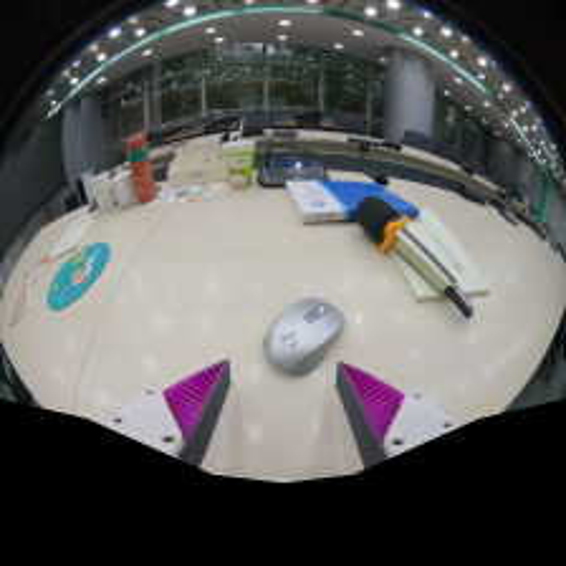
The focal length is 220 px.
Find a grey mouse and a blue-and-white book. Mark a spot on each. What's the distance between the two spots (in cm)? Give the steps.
Grey mouse: pixel (299, 339), depth ≈ 20.5 cm
Blue-and-white book: pixel (317, 200), depth ≈ 44.8 cm
Difference in the image plane ≈ 23.6 cm
Depth difference = 44.8 − 20.5 = 24.3 cm
Distance = √(difference in the image plane² + depth difference²) = √(23.6² + 24.3²) = 33.9 cm
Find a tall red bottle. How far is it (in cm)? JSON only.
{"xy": [137, 150], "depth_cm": 43.6}
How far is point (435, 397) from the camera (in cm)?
17.5
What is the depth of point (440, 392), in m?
0.178
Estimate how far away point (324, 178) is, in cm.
58.8
